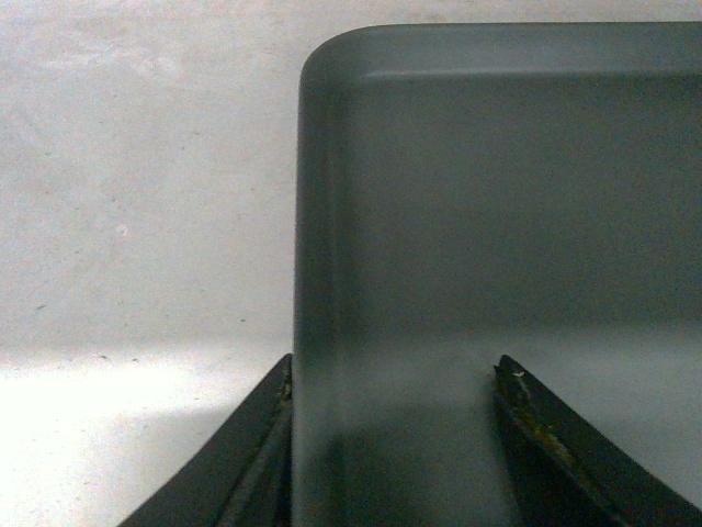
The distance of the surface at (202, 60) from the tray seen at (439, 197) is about twelve centimetres.
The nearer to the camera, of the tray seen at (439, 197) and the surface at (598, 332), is the surface at (598, 332).
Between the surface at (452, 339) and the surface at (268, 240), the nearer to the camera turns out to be the surface at (452, 339).
